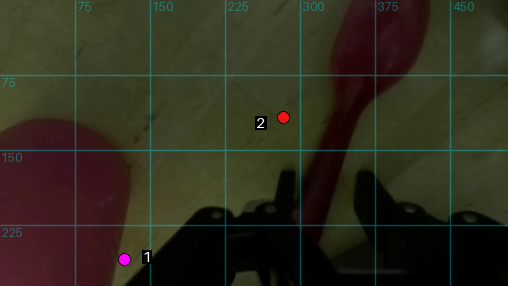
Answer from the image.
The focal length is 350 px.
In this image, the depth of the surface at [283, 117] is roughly 6 inches.
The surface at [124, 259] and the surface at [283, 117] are 5 inches apart.
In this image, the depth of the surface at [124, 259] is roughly 8 inches.
